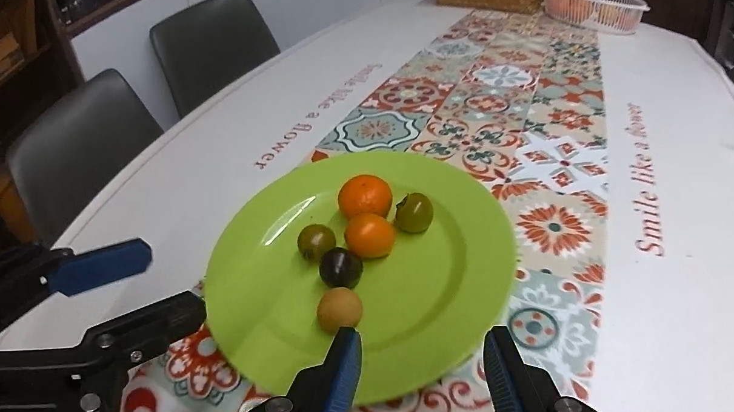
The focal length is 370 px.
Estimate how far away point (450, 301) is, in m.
0.226
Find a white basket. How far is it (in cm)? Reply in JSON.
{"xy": [590, 6], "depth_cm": 62.0}
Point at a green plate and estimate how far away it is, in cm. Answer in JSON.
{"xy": [435, 295], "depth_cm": 23.7}
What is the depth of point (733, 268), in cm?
23.4
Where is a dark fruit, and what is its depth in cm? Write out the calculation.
Pixel: (341, 268)
Edges: (319, 267), (362, 268)
Apparent size = √((362 - 319)² + (268 - 267)²) = 43 px
Real size ≈ 2.8 cm
Depth = focal length × real size / apparent size = 370 × 2.8 / 43 = 24.1 cm
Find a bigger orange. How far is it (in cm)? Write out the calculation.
Pixel: (364, 192)
Edges: (338, 197), (392, 195)
Apparent size = √((392 - 338)² + (197 - 195)²) = 54 px
Real size ≈ 4.0 cm
Depth = focal length × real size / apparent size = 370 × 4.0 / 54 = 27.4 cm
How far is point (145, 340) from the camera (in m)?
0.100
